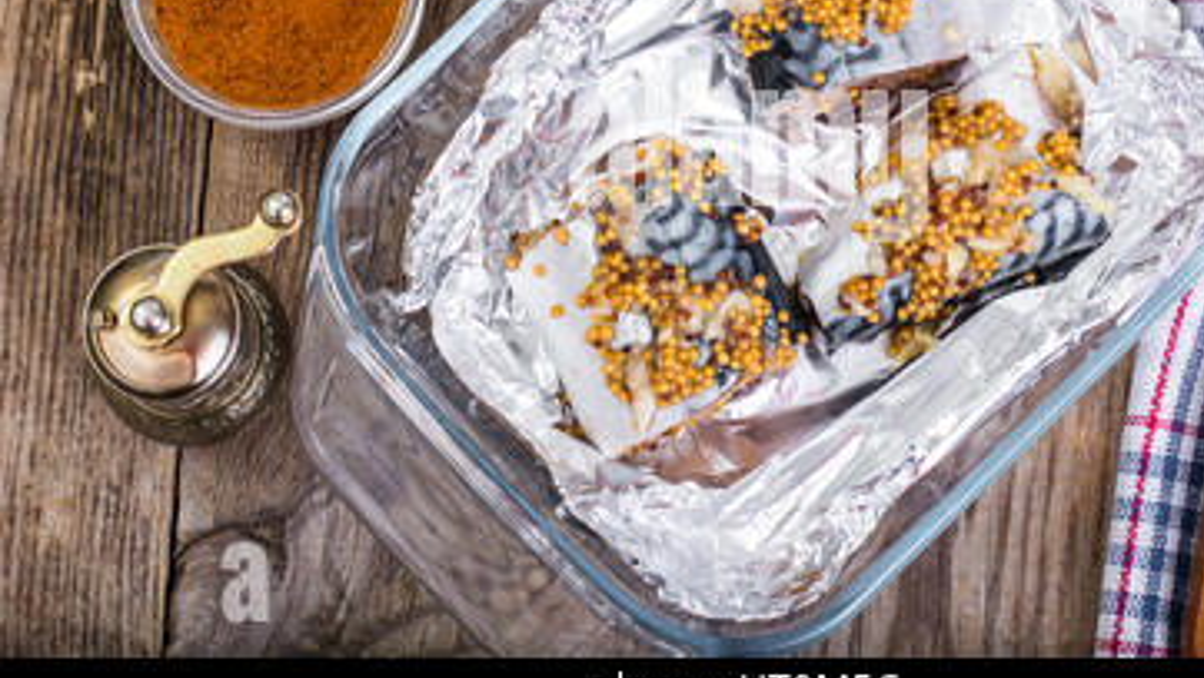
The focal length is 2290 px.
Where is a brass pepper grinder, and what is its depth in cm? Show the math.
Position in the image: (191, 330)
Endpoints: (131, 423), (284, 194)
Apparent size = √((284 − 131)² + (423 − 194)²) = 275 px
Real size ≈ 6.9 cm
Depth = focal length × real size / apparent size = 2290 × 6.9 / 275 = 57.5 cm
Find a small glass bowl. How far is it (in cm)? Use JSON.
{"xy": [144, 4], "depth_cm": 59.8}
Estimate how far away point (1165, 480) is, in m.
0.62
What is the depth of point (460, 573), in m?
0.58
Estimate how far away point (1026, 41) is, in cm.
60.4
